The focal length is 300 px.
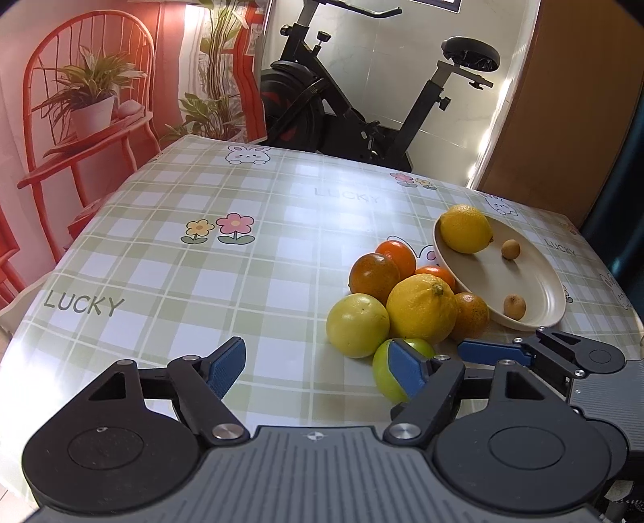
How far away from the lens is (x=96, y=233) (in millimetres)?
267

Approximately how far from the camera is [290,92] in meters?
1.050

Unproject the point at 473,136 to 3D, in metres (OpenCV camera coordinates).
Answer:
(0.667, -0.578, 1.061)

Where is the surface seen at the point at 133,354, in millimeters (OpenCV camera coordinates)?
(-136, 61, 187)

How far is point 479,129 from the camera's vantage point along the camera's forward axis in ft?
3.374

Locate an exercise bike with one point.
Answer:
[341,103]

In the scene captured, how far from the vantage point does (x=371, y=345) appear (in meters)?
0.197

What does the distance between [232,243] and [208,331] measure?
0.342 ft

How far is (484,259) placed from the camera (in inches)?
13.00

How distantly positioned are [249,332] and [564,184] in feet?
2.517

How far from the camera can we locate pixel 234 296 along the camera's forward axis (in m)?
0.243

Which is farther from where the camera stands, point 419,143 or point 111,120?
point 419,143

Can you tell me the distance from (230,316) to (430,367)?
168 mm

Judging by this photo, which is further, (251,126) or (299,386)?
(251,126)

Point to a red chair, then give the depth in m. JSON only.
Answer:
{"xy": [81, 121], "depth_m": 0.480}

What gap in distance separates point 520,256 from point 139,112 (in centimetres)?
93.5

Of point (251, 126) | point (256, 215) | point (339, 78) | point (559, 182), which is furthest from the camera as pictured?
point (339, 78)

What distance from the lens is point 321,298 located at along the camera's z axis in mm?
256

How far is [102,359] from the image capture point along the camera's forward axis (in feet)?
0.582
